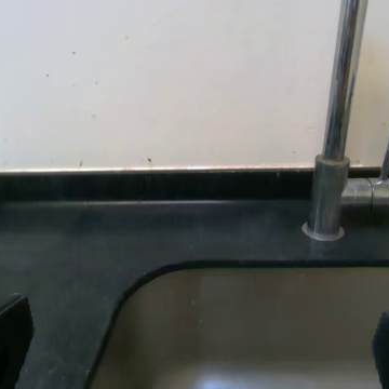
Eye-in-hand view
Prompt: whats the distance gripper tips -> the faucet at x=340, y=119
I need it in inches. Digits only.
Response: 12.7

